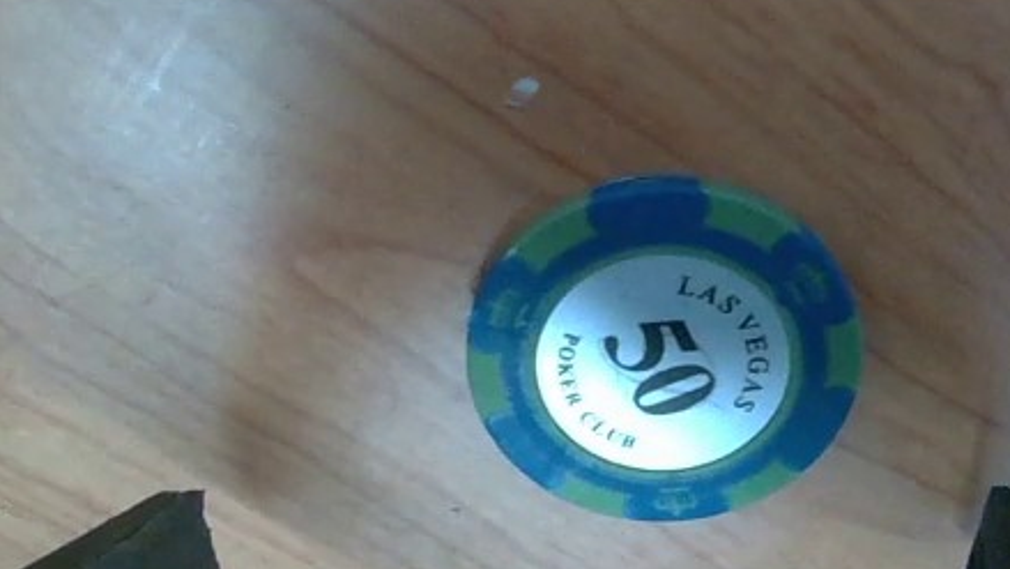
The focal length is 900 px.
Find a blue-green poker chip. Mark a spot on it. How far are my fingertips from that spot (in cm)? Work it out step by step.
Where the fingertips would meet: at (595, 541), depth ≈ 9.5 cm
Blue-green poker chip: at (663, 337), depth ≈ 9.0 cm
Ahead = object depth - fingertip depth = 9.0 - 9.5 = -0.5 cm
Right of the fingertips ≈ 0.7 cm
Down from the fingertips ≈ -2.2 cm
Distance = √(ahead² + right² + down²) = √((-0.5)² + 0.7² + (-2.2)²) = 2.4 cm
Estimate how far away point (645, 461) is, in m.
0.096
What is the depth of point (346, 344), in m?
0.095
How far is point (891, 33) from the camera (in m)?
0.079
